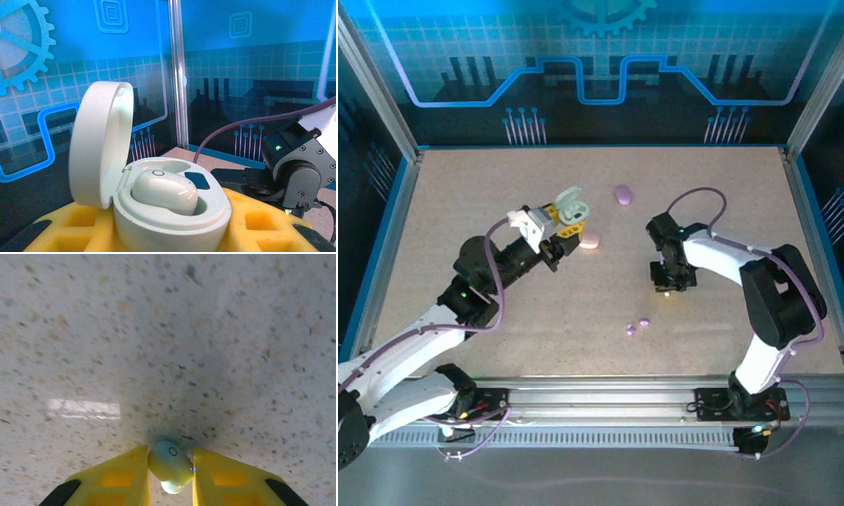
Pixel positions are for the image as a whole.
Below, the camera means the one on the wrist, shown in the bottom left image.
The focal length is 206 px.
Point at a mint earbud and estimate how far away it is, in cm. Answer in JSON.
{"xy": [169, 455], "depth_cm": 8.8}
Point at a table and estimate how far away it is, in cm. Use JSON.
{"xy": [158, 333], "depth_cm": 7.8}
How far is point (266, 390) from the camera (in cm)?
8.5
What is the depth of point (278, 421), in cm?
9.0
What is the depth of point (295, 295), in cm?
7.1
